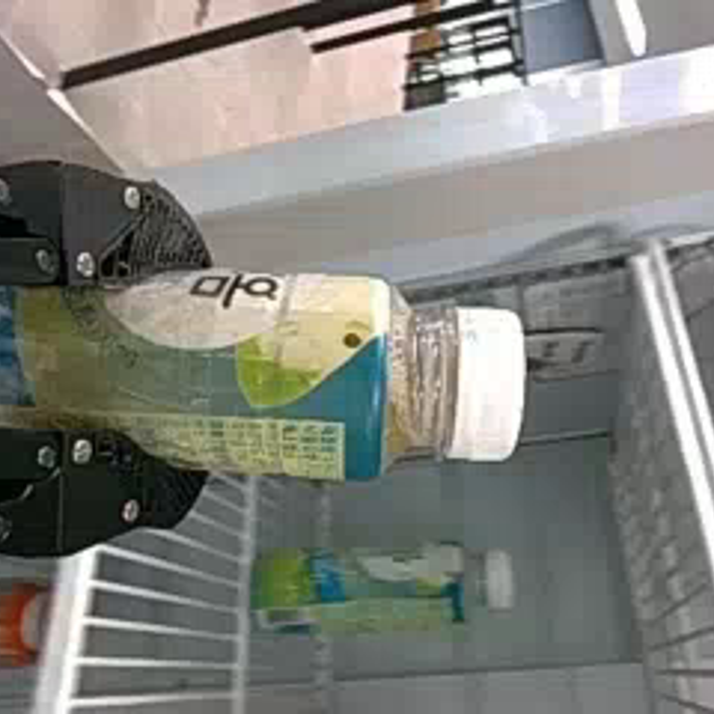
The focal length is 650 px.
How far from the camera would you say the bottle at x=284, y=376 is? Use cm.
About 14.8 cm
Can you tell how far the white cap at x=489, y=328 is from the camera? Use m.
About 0.163 m
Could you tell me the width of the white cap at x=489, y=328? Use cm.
About 1.6 cm
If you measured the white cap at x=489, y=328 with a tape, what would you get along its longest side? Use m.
About 0.037 m
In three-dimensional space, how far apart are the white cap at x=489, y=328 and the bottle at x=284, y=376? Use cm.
About 5.2 cm
